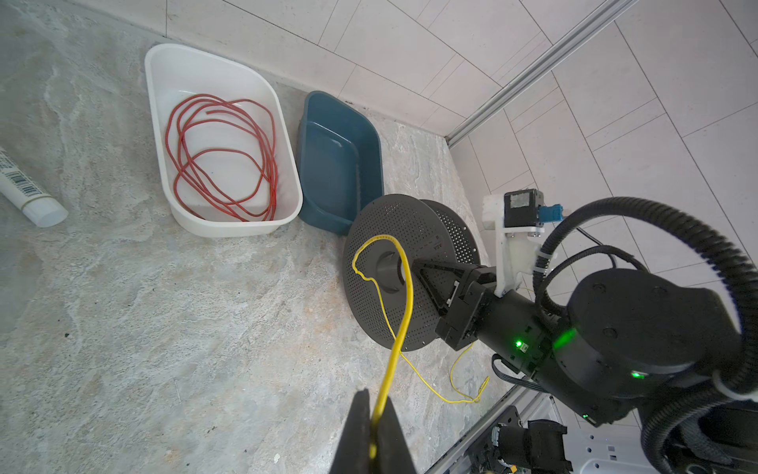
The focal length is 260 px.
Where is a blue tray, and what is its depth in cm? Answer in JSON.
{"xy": [338, 143], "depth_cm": 55.6}
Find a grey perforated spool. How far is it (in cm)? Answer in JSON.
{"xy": [398, 216], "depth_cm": 35.1}
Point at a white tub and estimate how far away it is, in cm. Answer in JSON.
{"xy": [185, 71], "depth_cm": 37.0}
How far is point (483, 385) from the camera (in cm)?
58.8
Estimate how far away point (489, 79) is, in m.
0.725
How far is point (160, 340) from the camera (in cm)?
29.1
